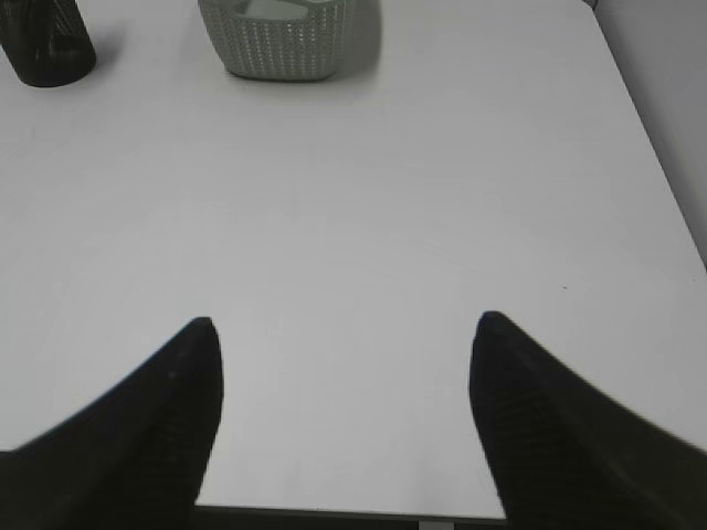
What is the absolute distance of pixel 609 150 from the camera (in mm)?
485

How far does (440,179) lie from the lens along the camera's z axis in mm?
460

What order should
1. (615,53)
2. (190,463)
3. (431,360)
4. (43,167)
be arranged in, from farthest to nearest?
(615,53), (43,167), (431,360), (190,463)

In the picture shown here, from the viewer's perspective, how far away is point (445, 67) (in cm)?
55.4

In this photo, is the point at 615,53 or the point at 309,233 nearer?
the point at 309,233

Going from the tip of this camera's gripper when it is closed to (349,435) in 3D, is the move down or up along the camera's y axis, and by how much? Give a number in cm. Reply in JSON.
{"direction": "down", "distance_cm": 9.0}

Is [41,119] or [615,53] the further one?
[615,53]

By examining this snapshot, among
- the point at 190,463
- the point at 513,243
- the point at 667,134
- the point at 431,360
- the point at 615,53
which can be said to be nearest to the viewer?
the point at 190,463

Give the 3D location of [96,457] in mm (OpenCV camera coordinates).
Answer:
(-33, 27, 70)

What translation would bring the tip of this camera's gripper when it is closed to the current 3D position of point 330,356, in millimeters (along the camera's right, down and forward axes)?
(-15, 49, 239)

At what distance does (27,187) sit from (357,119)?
0.286 metres

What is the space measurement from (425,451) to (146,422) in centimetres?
27.3

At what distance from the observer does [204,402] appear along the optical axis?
0.106 m

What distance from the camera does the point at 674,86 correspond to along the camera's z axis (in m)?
0.503

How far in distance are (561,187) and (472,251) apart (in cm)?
10.8

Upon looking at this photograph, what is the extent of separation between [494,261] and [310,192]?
0.516ft

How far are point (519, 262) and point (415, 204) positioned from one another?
9.3 cm

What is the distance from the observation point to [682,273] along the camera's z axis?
0.406 meters

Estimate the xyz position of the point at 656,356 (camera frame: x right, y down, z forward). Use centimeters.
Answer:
(20.1, 7.4, 36.5)

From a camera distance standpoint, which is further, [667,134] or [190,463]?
[667,134]

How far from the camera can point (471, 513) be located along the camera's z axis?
0.305m

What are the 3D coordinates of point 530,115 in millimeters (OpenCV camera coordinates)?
(164, -122, 511)

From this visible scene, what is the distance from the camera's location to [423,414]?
0.338 metres

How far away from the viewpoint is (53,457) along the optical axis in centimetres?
7.0

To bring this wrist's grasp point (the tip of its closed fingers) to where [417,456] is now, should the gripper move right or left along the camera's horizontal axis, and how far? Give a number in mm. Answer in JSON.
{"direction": "right", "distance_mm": 37}

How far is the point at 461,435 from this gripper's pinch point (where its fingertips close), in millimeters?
237

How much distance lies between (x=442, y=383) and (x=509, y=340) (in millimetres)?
258
